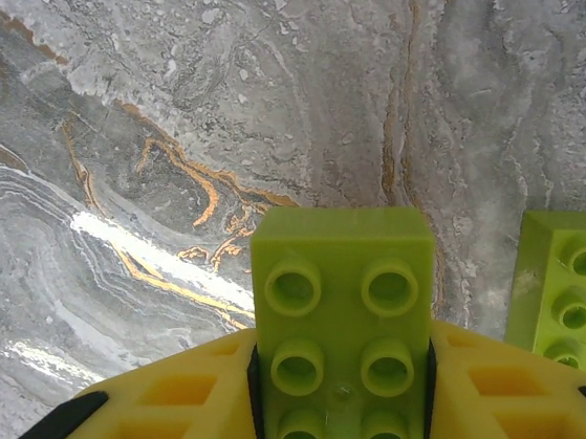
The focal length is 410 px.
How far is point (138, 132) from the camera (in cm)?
12.3
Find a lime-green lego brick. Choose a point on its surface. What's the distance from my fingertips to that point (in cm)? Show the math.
Where the fingertips would meet: at (341, 345), depth ≈ 9.3 cm
Lime-green lego brick: at (343, 276), depth ≈ 7.5 cm
Forward = object depth - fingertip depth = 7.5 - 9.3 = -1.8 cm
Right of the fingertips ≈ 0.0 cm
Down from the fingertips ≈ -2.0 cm
Straight-line distance = sqrt(forward^2 + right^2 + down^2) = sqrt((-1.8)^2 + 0.0^2 + (-2.0)^2) = 2.7 cm
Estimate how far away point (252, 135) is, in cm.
12.3
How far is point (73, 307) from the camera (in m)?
0.138
